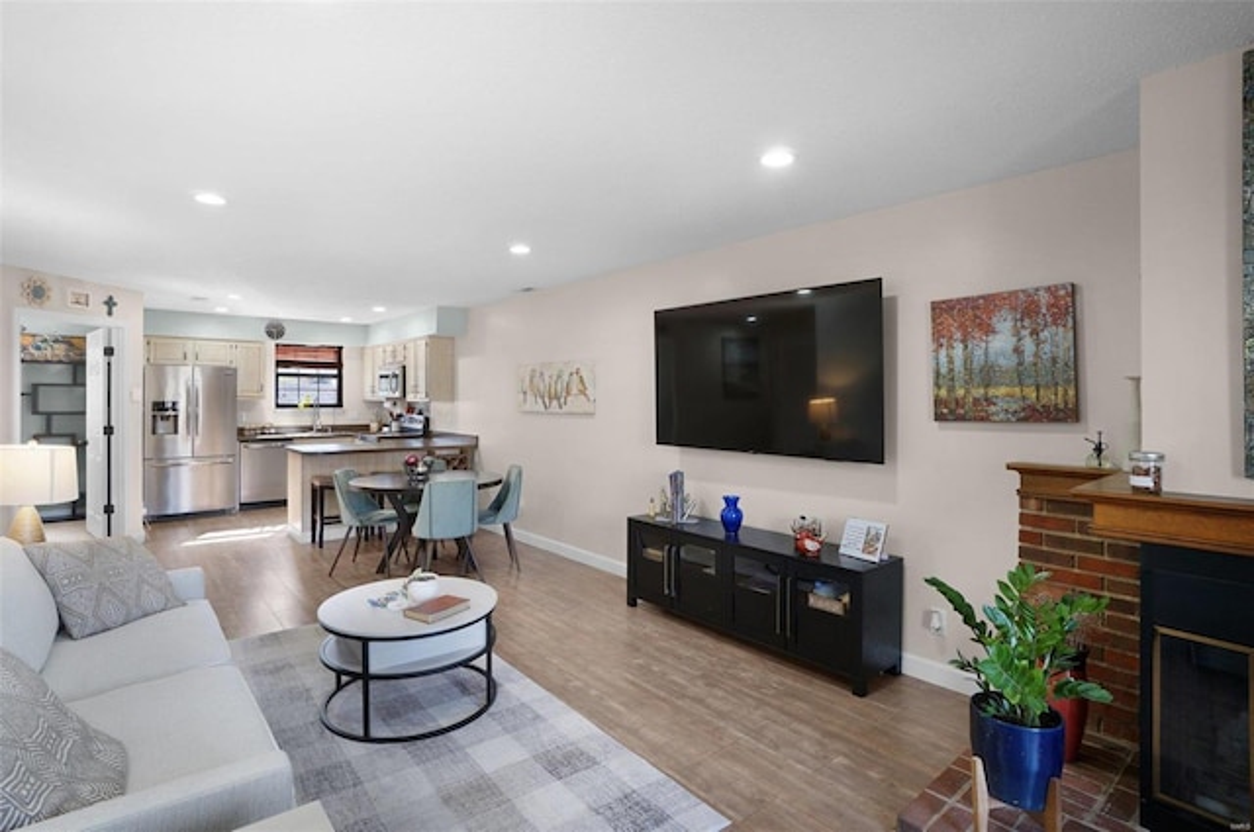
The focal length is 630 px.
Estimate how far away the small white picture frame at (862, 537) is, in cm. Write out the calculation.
Endpoints: (841, 536), (885, 543)
Real span ≈ 23.4 cm
Span in pixels = √((885 - 841)² + (543 - 536)²) = 45 px
Depth = focal length × real span / span in pixels = 630 × 23.4 / 45 = 327.6 cm
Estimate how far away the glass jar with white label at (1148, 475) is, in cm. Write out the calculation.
Endpoints: (1146, 451), (1146, 492)
Real span ≈ 12.6 cm
Span in pixels = 492 - 451 = 41 px
Depth = focal length × real span / span in pixels = 630 × 12.6 / 41 = 193.6 cm
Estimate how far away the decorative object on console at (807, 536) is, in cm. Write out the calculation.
Endpoints: (805, 515), (805, 557)
Real span ≈ 23.0 cm
Span in pixels = 557 - 515 = 42 px
Depth = focal length × real span / span in pixels = 630 × 23.0 / 42 = 345.0 cm
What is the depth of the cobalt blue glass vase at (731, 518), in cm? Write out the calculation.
Endpoints: (731, 494), (731, 537)
Real span ≈ 26.7 cm
Span in pixels = 537 - 494 = 43 px
Depth = focal length × real span / span in pixels = 630 × 26.7 / 43 = 391.2 cm
